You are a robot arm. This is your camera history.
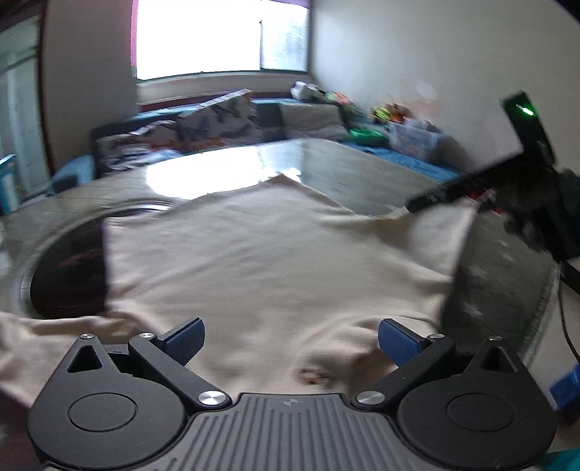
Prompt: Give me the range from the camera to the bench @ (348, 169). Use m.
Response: 0.51 metres.

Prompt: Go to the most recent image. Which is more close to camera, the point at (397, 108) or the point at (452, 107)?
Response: The point at (452, 107).

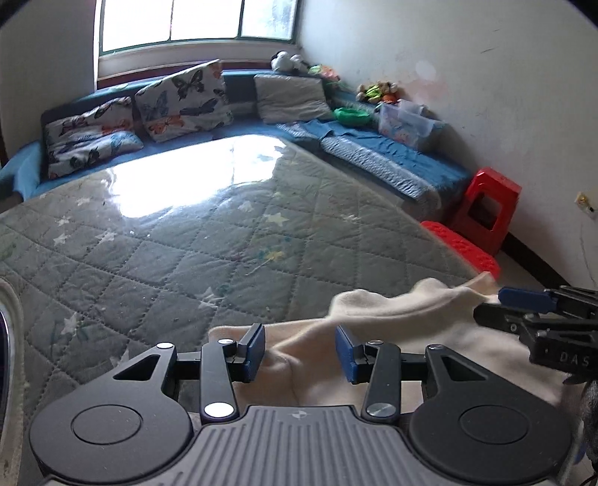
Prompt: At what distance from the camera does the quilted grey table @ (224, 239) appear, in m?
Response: 0.27 metres.

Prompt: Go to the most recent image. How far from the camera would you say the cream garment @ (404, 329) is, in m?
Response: 0.18 metres.

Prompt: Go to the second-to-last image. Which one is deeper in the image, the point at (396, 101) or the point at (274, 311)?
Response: The point at (396, 101).

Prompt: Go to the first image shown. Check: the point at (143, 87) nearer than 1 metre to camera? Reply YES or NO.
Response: NO.

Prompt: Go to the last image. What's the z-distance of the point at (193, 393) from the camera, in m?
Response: 0.14 metres.

